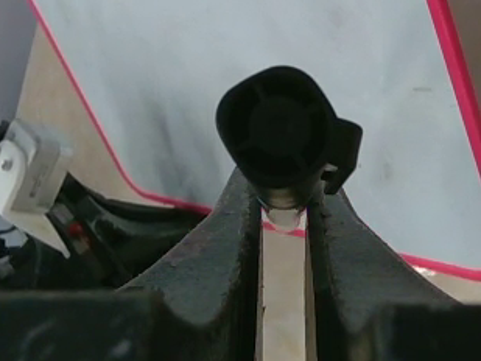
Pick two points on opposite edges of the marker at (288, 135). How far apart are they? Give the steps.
Physical size ~ 1.5 cm
Endpoints: (243, 172), (329, 102)
Apparent size = sqrt((329 - 243)**2 + (172 - 102)**2) = 111 px
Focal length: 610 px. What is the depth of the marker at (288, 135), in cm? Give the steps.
Distance = focal length * physical size / apparent size = 610 * 1.5 / 111 = 8.2 cm
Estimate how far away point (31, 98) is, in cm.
76.4
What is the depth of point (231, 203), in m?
0.116
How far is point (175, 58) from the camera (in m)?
0.346
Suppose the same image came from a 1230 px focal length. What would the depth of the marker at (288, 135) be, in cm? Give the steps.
Distance = focal length * physical size / apparent size = 1230 * 1.5 / 111 = 16.6 cm
